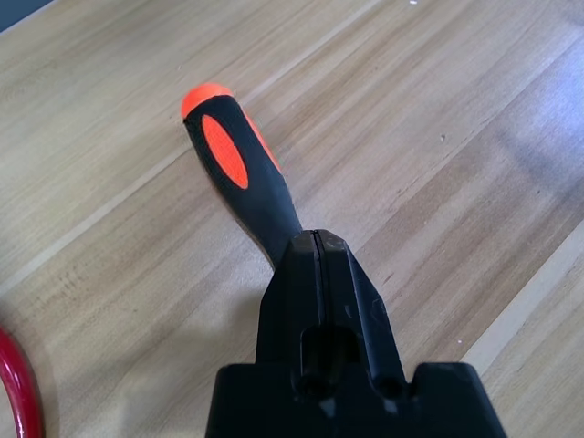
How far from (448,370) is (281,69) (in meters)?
0.140

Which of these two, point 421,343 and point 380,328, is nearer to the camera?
point 380,328

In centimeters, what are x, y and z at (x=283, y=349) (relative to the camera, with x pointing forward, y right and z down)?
(7.6, -0.2, 2.7)

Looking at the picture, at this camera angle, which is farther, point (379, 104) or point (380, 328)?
point (379, 104)

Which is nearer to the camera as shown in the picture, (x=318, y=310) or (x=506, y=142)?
(x=318, y=310)

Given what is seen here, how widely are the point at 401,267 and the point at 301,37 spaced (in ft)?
0.371

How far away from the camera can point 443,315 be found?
137 millimetres

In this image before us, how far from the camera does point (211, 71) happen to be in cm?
16.0

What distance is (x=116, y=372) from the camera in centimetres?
13.0

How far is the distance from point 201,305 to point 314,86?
0.105m

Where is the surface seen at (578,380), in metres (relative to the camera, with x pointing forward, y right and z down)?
(0.131, 0.106, 0.060)

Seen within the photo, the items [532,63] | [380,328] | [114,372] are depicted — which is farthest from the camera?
[532,63]

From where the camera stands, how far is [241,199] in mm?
129

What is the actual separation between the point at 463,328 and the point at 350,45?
5.17 inches

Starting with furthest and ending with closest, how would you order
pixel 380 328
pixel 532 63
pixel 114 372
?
pixel 532 63, pixel 114 372, pixel 380 328

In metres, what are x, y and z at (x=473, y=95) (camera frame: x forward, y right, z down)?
(0.161, 0.082, -0.056)

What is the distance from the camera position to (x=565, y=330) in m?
0.136

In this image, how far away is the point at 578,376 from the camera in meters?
0.132

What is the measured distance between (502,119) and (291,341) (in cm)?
14.4

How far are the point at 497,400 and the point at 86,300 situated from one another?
0.158 meters

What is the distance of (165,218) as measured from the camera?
14.4 cm

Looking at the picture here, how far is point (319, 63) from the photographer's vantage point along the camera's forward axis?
16.3 centimetres

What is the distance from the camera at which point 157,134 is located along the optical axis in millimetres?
153
